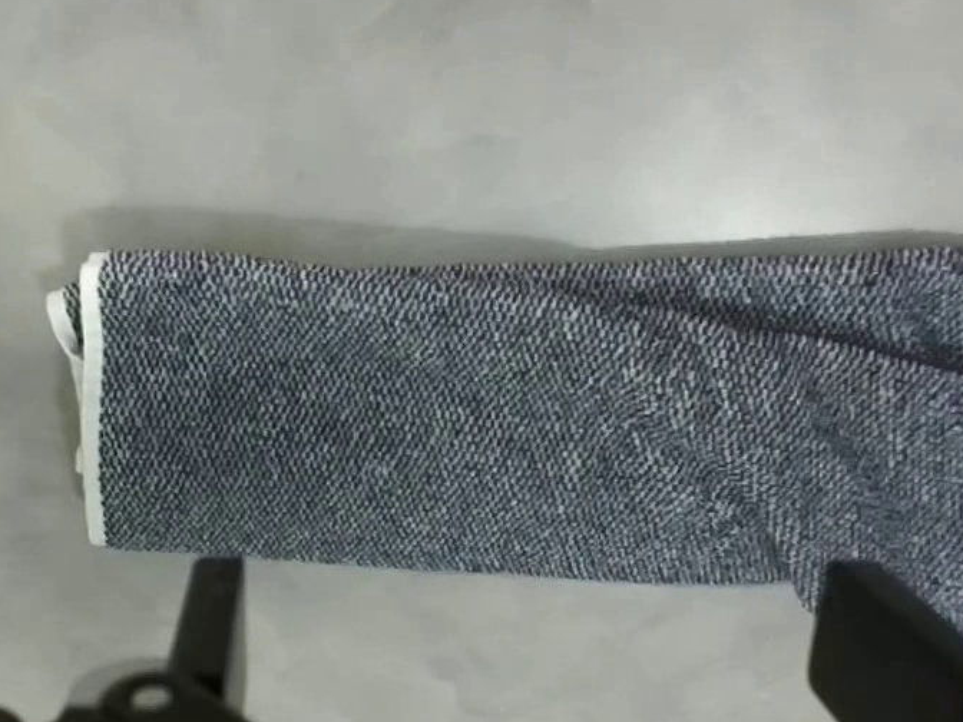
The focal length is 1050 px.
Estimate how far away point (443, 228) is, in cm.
40.2
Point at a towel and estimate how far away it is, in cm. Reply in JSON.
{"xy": [661, 420], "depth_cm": 38.6}
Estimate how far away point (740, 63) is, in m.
0.362
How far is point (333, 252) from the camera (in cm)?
41.2
